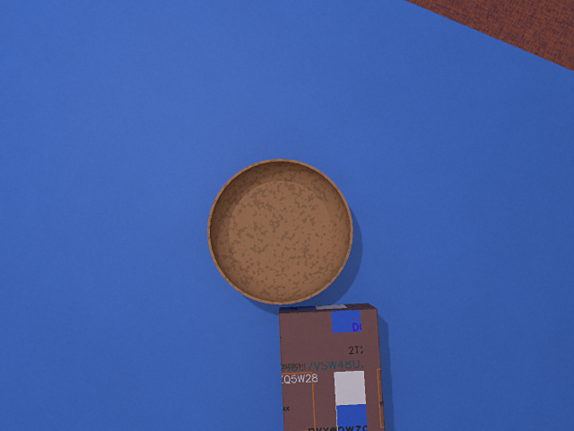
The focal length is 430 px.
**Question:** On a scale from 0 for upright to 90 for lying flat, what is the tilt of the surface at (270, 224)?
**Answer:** ~90°

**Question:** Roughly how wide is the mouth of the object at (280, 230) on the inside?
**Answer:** ~94 millimeters

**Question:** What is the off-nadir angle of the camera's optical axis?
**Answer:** ~5°

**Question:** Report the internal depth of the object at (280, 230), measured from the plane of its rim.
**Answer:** ~20 millimeters

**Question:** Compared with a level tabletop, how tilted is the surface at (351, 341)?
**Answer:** ~0°

